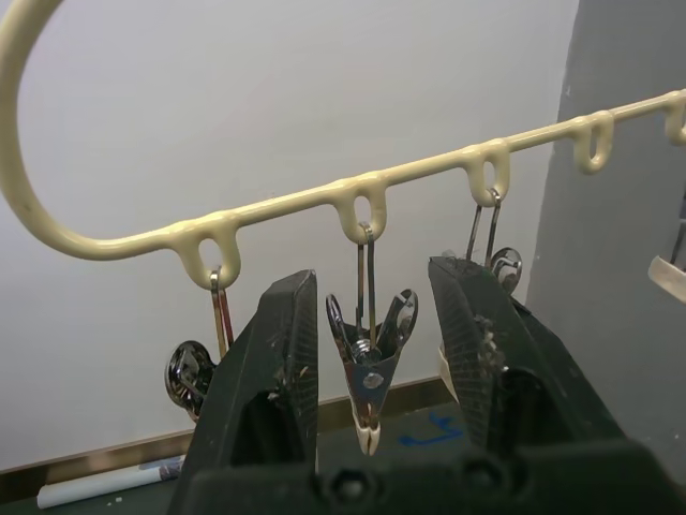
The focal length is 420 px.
3D dist pixel x=288, y=297 to pixel x=293, y=347 (cm):
1.5
range pixel x=575, y=20 to pixel x=199, y=429 (cm):
95.9
range pixel x=24, y=34 to pixel x=448, y=347 (cm):
12.2
nearest to cam (pixel x=448, y=347|pixel x=480, y=178):
pixel x=448, y=347
distance camera to pixel x=293, y=347 (cm):
7.5
pixel x=24, y=34 camera range (cm):
10.1
pixel x=288, y=297 camera range (cm):
8.7
